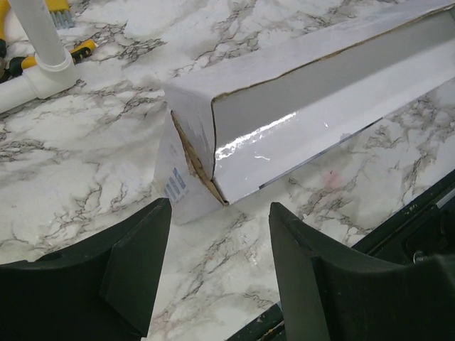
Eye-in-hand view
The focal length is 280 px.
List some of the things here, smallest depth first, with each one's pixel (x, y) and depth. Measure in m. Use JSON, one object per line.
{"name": "white PVC pipe", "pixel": [33, 15], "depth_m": 0.227}
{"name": "white PVC pipe", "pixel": [15, 92], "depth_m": 0.290}

